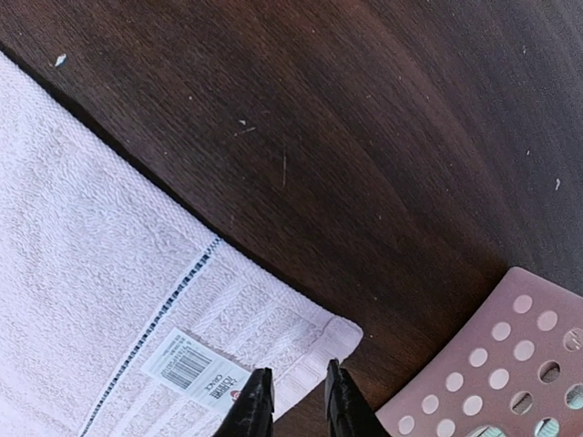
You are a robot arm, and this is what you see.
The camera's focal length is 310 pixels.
Operator: In this photo, does the surface at column 76, row 35 lie less than 5.6 in from the point the shot was taken from? Format: JSON
Robot: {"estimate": true}
Operator: In this photo, does the surface at column 209, row 186 lie less than 7 in from the point the shot was taken from? Format: JSON
Robot: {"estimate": true}
Operator: In this photo, does the surface at column 255, row 128 lie less than 8 in from the point the shot was taken from? Format: JSON
Robot: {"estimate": true}
Operator: In this photo, does the surface at column 128, row 285 lie less than 2 in from the point the shot was taken from? Format: JSON
Robot: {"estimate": false}
Operator: In this photo, does the surface at column 84, row 156 lie less than 4.9 in from the point the shot was taken from? Format: JSON
Robot: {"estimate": true}
Operator: In this photo, does the surface at column 160, row 277 lie less than 3 in from the point the shot was taken from? Format: JSON
Robot: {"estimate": false}
